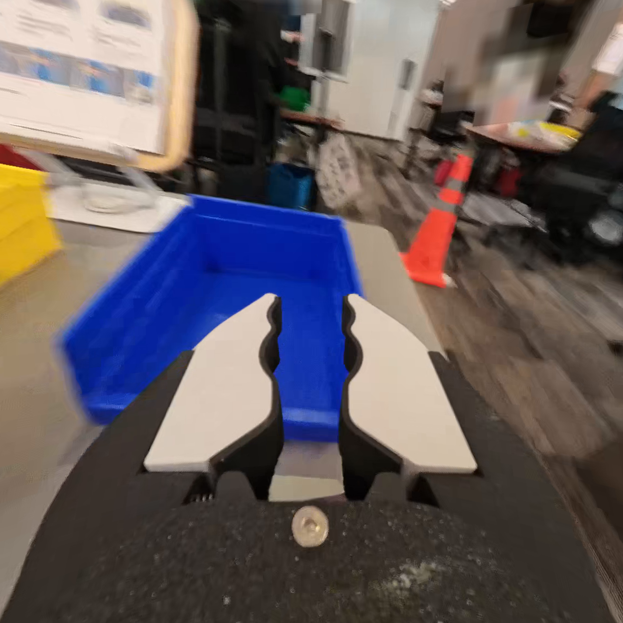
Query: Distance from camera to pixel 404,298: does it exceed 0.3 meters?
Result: yes
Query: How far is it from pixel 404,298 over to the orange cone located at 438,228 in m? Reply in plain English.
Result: Straight-line distance, pixel 404,298 to the orange cone located at 438,228: 1.52 meters.
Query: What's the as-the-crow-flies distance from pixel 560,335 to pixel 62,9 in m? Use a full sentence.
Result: Going straight from pixel 560,335 to pixel 62,9 covers 2.25 meters.
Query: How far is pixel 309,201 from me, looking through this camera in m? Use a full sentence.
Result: The estimated depth of pixel 309,201 from the camera is 2.63 meters.
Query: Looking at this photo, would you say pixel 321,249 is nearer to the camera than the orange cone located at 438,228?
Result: yes
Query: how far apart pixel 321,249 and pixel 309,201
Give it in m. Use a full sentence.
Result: The distance of pixel 321,249 from pixel 309,201 is about 2.35 meters.
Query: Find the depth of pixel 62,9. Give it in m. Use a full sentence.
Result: Seen from the camera, pixel 62,9 lies at a depth of 0.39 meters.
